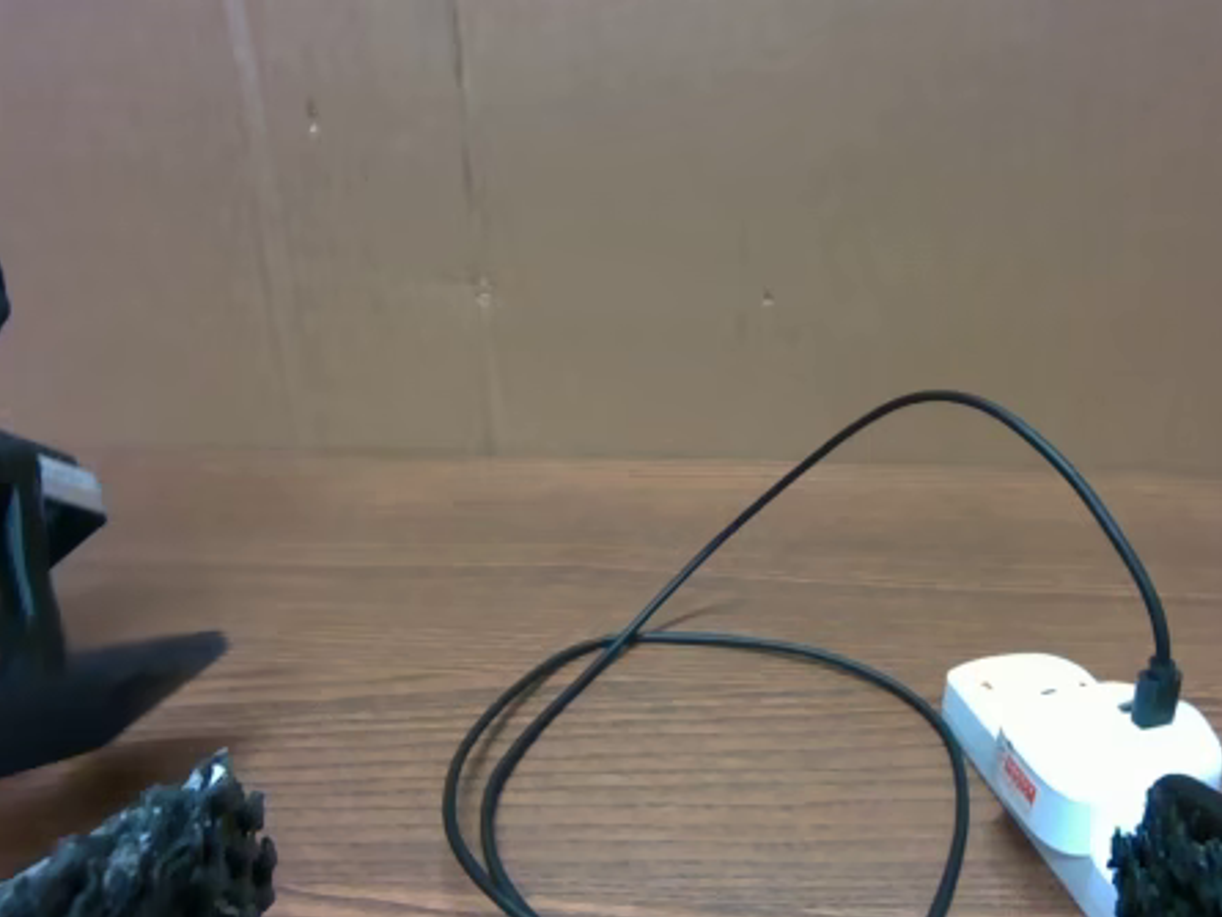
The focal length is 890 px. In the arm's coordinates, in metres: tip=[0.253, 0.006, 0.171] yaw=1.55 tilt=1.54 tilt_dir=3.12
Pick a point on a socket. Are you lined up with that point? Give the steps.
Socket: at (1047, 756)
Going straight down, the gripper lands: below the picture
Error right in the picture ≈ 0.111 m
Error up in the picture ≈ 0.155 m
Picture right, in the arm's axes = (cos(yaw), sin(yaw)) = (cos(1.55), sin(1.55)) = (0.021, 1.000)
Picture up, in the arm's axes = (-sin(yaw), cos(yaw)) = (-1.000, 0.021)
Move = error right × picture right + error up × picture up = 0.111 × (0.021, 1.000) + 0.155 × (-1.000, 0.021) = (-0.153, 0.114) m
Goal = tip + move = (0.253, 0.006) + (-0.153, 0.114) = (0.100, 0.120) m
Distance to move = √((-0.153)² + 0.114²) = 0.191 m
Lined up (within 0.02 m)? 0.191 ≥ 0.02, so no
